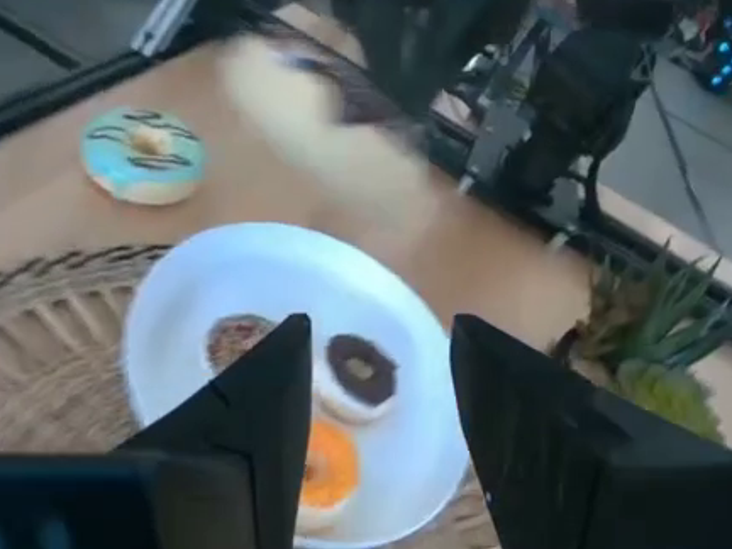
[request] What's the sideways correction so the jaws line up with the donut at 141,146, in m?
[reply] Left by 0.131 m.
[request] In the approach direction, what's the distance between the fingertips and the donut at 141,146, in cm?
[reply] 26.9 cm.
